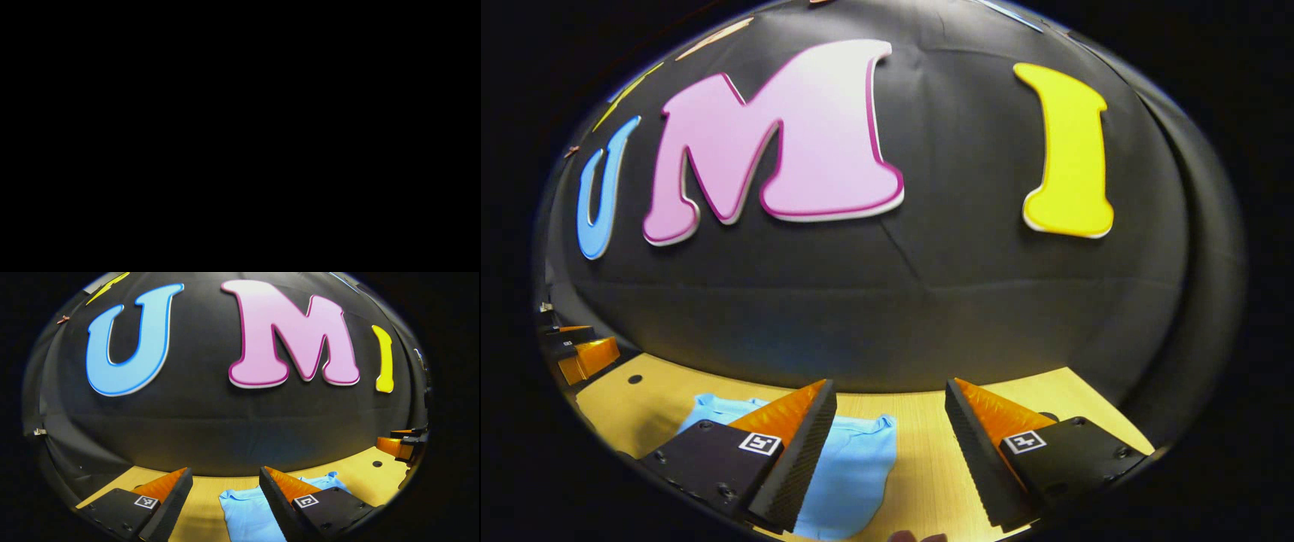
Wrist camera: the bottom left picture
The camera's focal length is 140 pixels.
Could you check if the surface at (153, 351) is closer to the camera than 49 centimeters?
yes
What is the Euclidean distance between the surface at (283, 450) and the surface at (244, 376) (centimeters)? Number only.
22.2
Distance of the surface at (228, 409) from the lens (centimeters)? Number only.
26.1
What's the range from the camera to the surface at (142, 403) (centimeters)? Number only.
24.0
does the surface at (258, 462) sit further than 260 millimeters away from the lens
yes
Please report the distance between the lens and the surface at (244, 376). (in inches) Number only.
9.3
